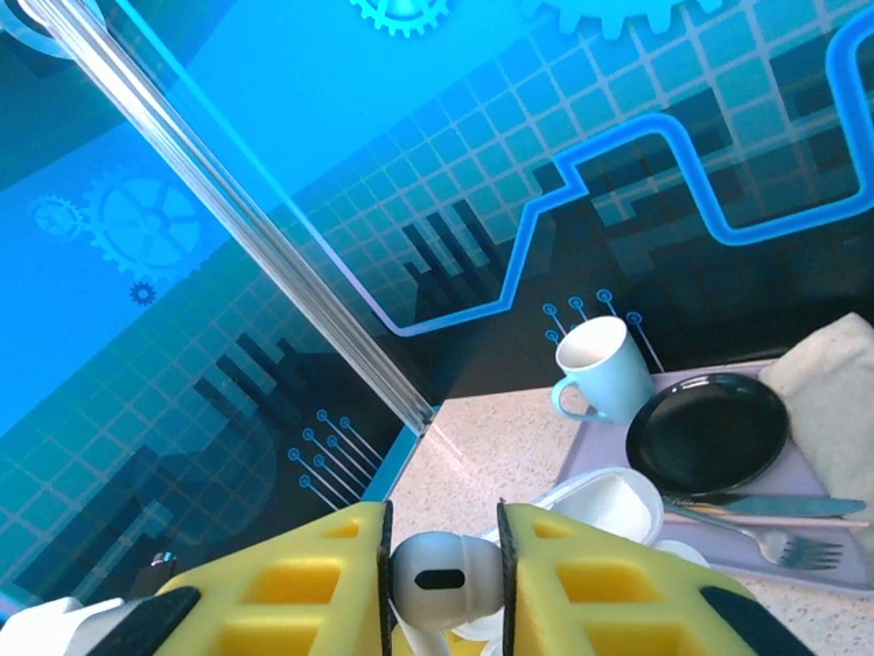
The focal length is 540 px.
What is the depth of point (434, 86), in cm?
53.0
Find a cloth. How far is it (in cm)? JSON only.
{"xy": [824, 379], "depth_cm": 46.6}
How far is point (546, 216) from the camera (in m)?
0.57
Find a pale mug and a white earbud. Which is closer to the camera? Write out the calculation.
Pale mug: at (602, 362), depth ≈ 54.9 cm
White earbud: at (447, 580), depth ≈ 7.9 cm
Comparison: 7.9 < 54.9
Closer to the camera: white earbud
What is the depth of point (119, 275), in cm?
65.7
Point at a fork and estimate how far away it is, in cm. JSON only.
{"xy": [787, 550], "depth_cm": 40.2}
